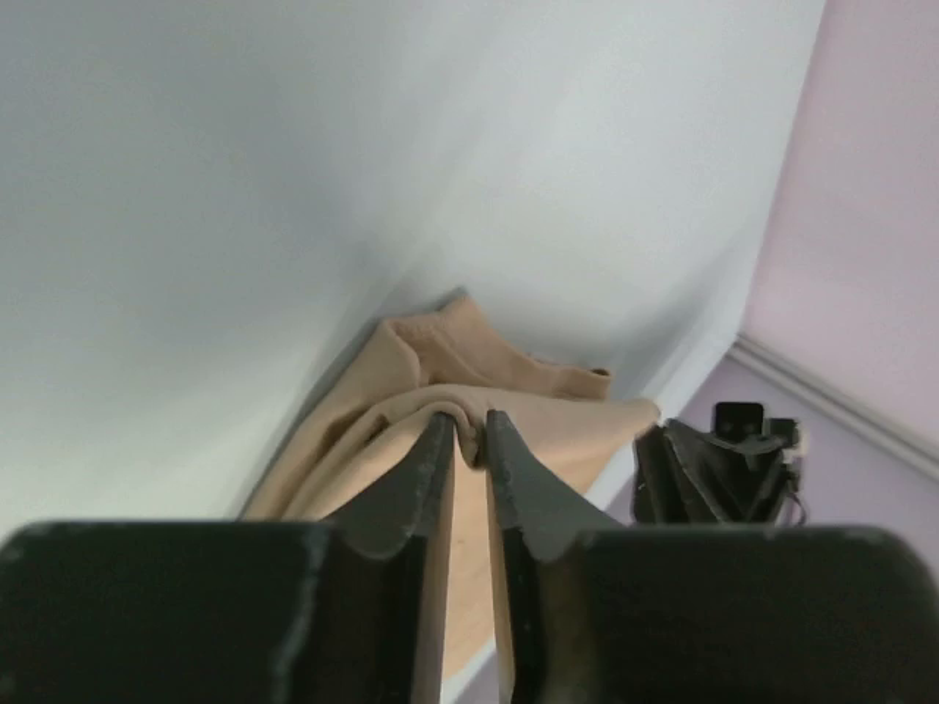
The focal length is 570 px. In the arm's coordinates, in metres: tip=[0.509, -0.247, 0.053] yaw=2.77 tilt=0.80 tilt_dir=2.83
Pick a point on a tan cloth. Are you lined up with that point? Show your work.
Tan cloth: at (426, 365)
Spot straight below the gripper: (370, 350)
Gap right in the picture: about 0.017 m
Gap up in the picture: about -0.019 m
Picture right, in the arm's axes = (cos(yaw), sin(yaw)) = (cos(2.77), sin(2.77)) = (-0.932, 0.363)
Picture up, in the arm's axes = (-sin(yaw), cos(yaw)) = (-0.363, -0.932)
Move = gap right * picture right + gap up * picture up = 0.017 * (-0.932, 0.363) + (-0.019) * (-0.363, -0.932) = (-0.009, 0.024) m
Target = tip + move = (0.509, -0.247) + (-0.009, 0.024) = (0.500, -0.223) m
Length of the move = sqrt((-0.009)^2 + 0.024^2) = 0.026 m
Lined up (within 0.02 m)? 0.026 >= 0.02, so no
